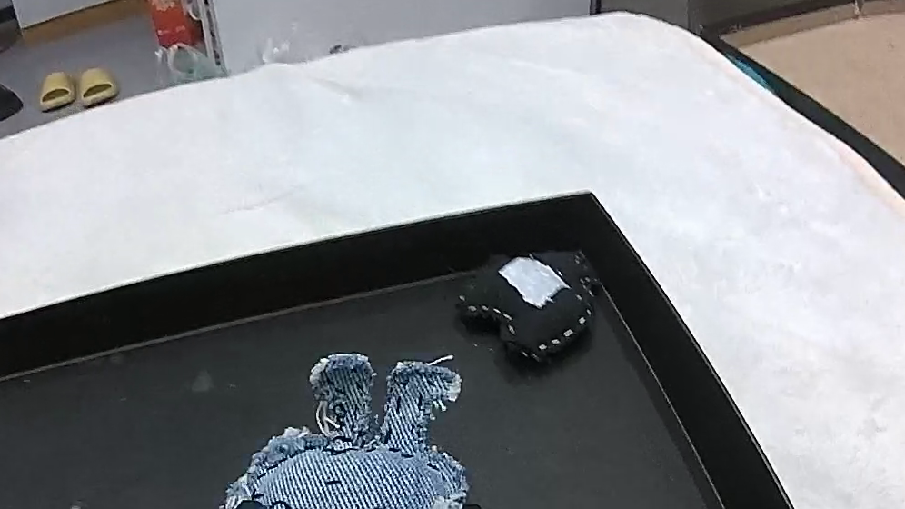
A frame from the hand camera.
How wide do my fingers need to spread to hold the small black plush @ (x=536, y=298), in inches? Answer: 2.1 in
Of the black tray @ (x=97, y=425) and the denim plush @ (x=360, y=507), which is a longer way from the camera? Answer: The black tray
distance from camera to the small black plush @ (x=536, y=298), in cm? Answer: 25.9 cm
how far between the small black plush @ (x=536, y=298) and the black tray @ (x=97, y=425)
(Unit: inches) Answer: 7.2 in
